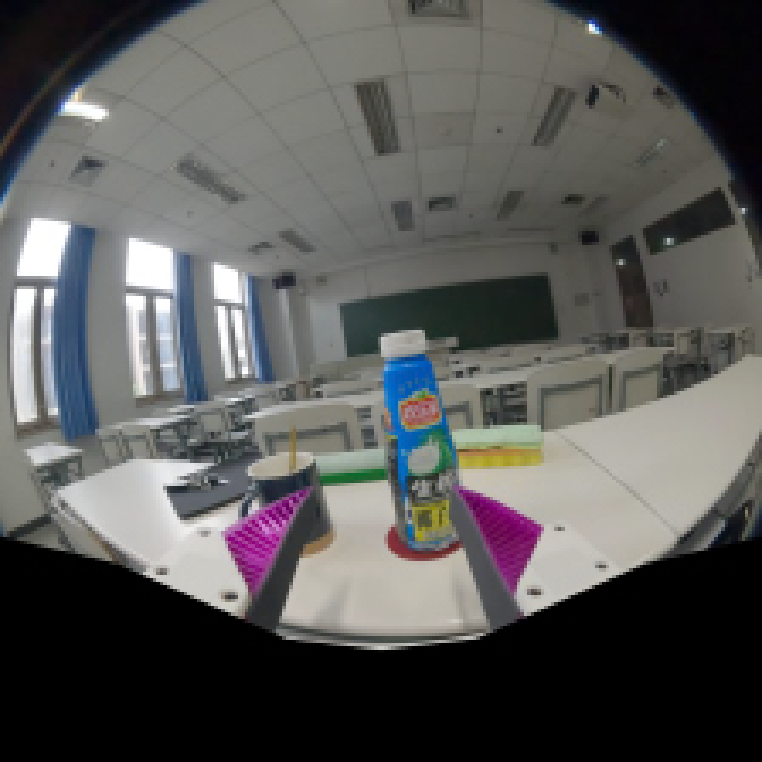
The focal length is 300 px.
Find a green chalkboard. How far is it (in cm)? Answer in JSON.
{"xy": [508, 311], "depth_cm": 535.5}
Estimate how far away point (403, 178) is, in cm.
286.8
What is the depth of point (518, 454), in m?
0.39
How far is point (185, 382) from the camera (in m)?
3.62
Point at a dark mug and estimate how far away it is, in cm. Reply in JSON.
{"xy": [263, 491], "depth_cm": 25.7}
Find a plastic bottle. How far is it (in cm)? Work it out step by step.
Location: (423, 457)
Endpoints: (385, 445), (449, 437)
Size in the image = sqrt((449 - 385)**2 + (445 - 437)**2) = 64 px
Physical size ~ 5.5 cm
Depth = focal length * physical size / size in the image = 300 * 5.5 / 64 = 25.8 cm
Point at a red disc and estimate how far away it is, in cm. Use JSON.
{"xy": [392, 542], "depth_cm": 27.7}
